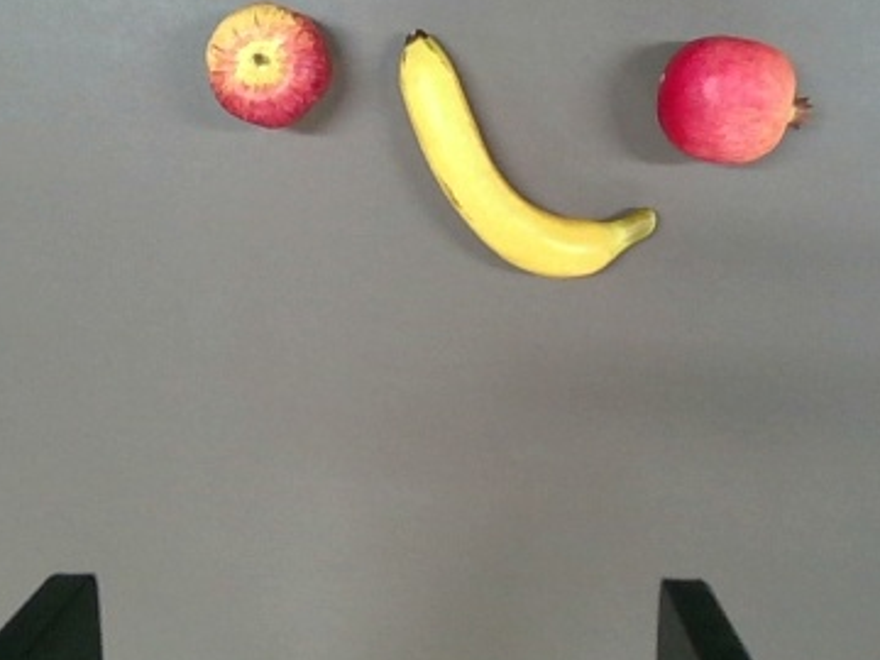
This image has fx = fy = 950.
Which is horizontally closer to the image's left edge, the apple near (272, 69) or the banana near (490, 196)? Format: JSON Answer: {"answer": "the apple"}
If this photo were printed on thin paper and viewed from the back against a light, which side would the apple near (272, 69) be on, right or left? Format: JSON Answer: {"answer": "right"}
